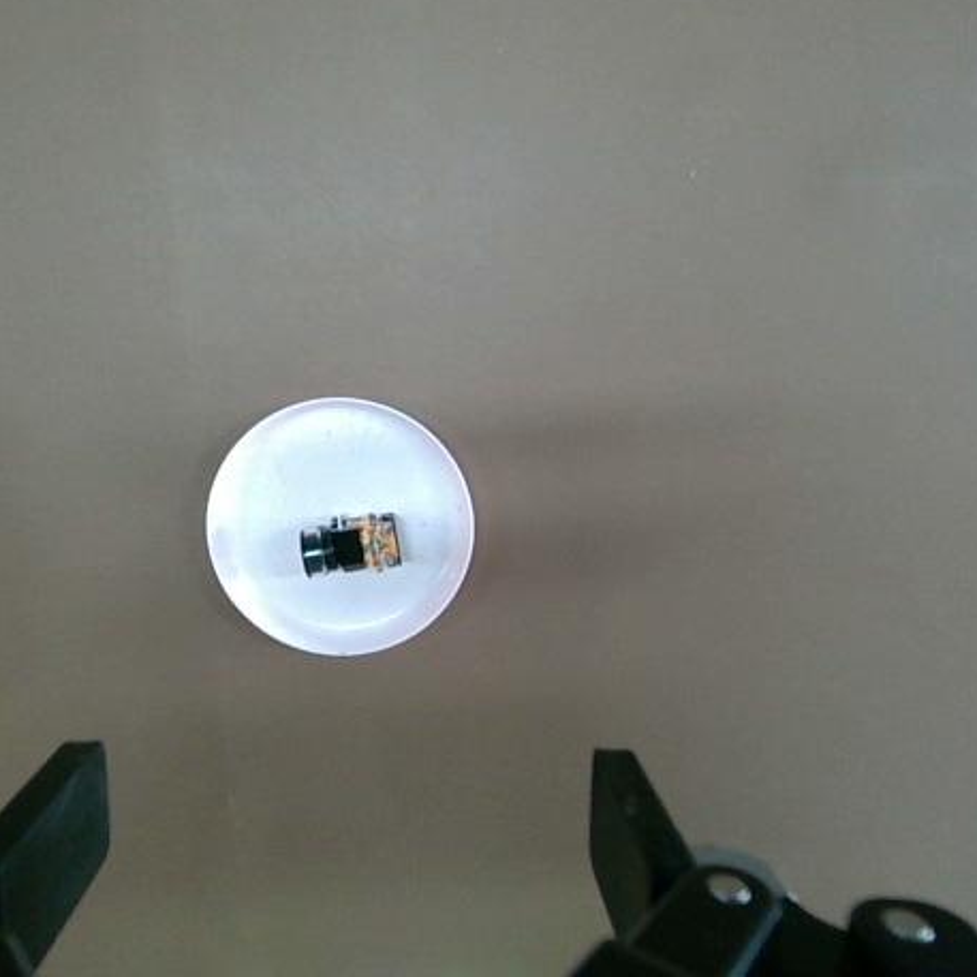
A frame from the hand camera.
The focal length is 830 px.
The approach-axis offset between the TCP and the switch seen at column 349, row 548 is 395 mm.
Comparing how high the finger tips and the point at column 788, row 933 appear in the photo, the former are higher.
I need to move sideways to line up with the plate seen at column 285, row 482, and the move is 74 mm left.
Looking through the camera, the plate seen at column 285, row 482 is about 581 mm away.
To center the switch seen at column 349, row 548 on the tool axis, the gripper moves 28 mm left and 41 mm down.
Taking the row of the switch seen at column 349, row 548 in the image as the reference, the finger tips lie below it.
